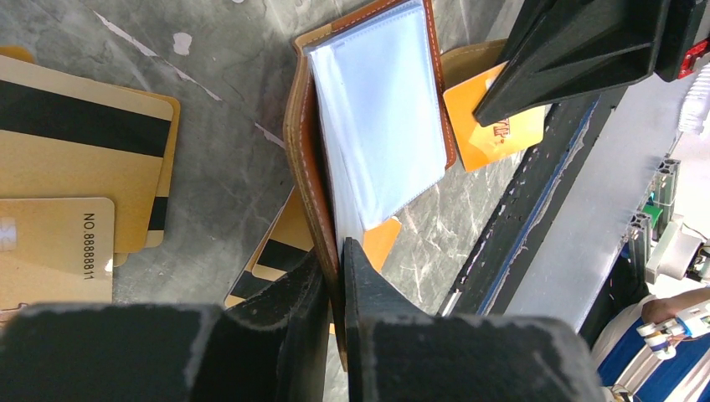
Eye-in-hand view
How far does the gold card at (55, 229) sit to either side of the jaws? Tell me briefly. My estimate is 8.5 centimeters to the left.
